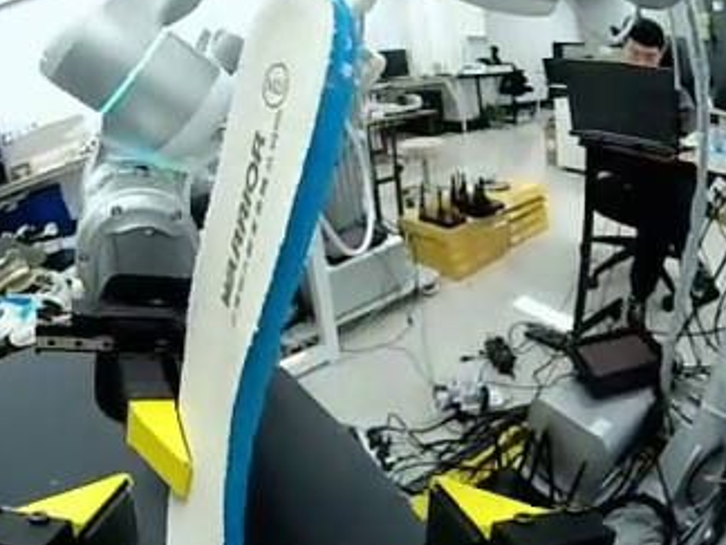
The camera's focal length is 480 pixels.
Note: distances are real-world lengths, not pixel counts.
Measured point to point, the point at (512, 384) and the point at (399, 1) are 218.6 inches apart.
Measured point to point, the point at (460, 140) and the point at (84, 411) are 217.0 inches apart.
Measured point to point, the point at (52, 411) and the point at (590, 496) are 41.3 inches apart.
Between the point at (84, 411) and the point at (399, 1), the one lying at greater depth is the point at (399, 1).
The point at (460, 140) and the point at (590, 496) differ in depth, and the closer of them is the point at (590, 496).
Measured from the camera, the point at (512, 384) is 60.3 inches away.
The point at (516, 534) has a depth from the camera of 3.1 inches.
